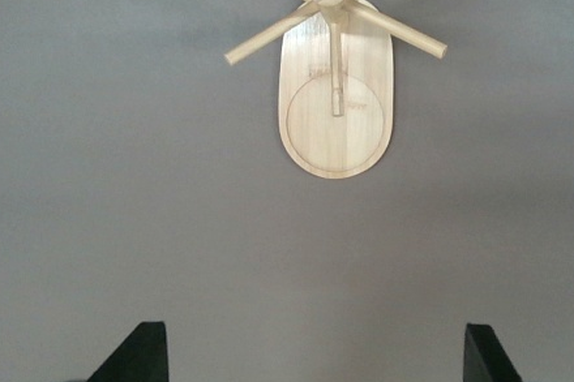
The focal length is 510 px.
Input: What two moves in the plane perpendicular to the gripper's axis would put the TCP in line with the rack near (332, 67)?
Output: Move the gripper 0.8 centimeters to the left and 13.5 centimeters up.
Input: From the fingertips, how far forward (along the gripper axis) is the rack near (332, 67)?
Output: 42.5 centimeters along the approach axis.
